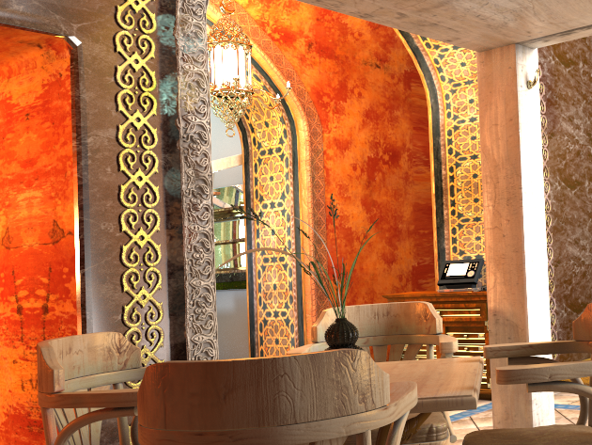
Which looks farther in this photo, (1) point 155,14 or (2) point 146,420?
(1) point 155,14

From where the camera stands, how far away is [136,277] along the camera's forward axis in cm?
499

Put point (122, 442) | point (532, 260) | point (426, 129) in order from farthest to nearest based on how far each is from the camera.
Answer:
1. point (426, 129)
2. point (532, 260)
3. point (122, 442)

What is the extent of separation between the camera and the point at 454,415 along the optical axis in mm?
6890

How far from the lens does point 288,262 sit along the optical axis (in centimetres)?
1026

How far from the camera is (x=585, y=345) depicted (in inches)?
122

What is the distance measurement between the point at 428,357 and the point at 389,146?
24.3 ft

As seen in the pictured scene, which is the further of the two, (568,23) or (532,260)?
(532,260)

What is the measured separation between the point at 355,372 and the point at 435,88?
6.78 meters

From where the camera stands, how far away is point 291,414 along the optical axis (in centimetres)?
199

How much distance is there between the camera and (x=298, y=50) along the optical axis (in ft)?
33.5

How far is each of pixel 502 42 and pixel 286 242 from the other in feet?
21.5

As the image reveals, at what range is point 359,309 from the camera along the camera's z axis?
13.6 ft

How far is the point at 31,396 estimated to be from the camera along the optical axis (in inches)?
205

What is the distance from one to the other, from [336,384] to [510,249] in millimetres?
2215

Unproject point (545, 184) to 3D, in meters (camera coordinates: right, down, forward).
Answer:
(2.53, -0.39, 7.96)

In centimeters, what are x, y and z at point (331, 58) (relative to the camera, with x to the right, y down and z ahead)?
(43, -210, 1053)

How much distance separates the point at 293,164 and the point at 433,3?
688 centimetres

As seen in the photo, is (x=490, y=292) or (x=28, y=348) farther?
(x=28, y=348)

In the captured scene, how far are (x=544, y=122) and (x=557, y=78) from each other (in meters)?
0.60

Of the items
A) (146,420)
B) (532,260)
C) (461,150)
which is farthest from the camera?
(461,150)

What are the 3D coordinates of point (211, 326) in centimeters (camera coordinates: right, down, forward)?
(-48, 64, 517)

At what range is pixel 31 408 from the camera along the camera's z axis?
205 inches
